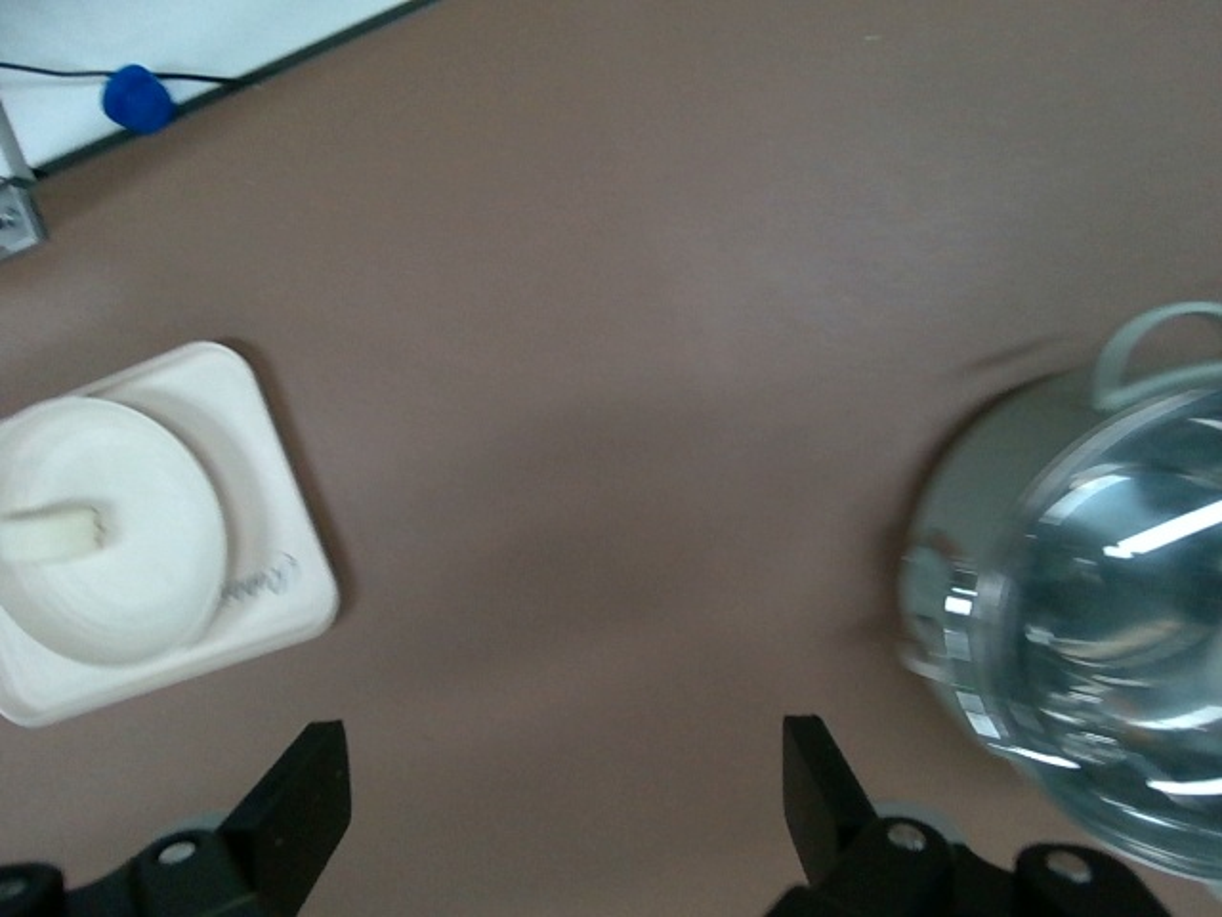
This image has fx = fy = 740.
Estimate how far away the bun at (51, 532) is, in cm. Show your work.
Actual size ≈ 3.7 cm
Edges: (49, 509), (54, 560)
Size in pixels = √((54 − 49)² + (560 − 509)²) = 51 px
Depth = focal length × actual size / size in pixels = 740 × 3.7 / 51 = 53.7 cm
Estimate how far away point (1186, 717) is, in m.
0.41
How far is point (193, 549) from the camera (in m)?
0.54
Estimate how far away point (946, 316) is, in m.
0.45
